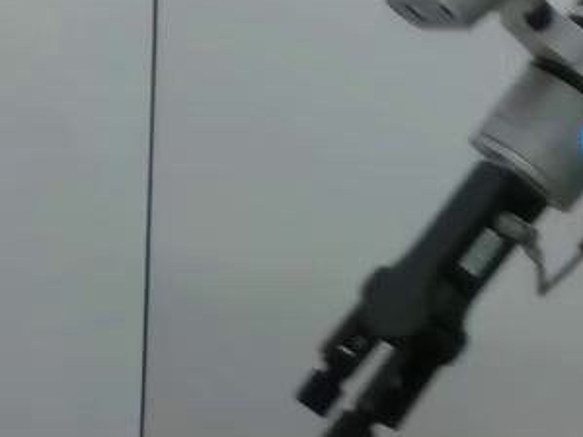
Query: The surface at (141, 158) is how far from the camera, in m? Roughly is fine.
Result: 0.83 meters
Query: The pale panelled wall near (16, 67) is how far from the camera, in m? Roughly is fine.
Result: 0.69 meters
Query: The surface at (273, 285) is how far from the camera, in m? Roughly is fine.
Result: 0.85 meters
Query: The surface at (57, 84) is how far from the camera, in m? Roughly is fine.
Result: 0.73 meters
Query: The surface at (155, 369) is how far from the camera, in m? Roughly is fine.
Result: 0.83 meters
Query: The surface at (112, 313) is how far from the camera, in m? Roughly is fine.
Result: 0.78 meters
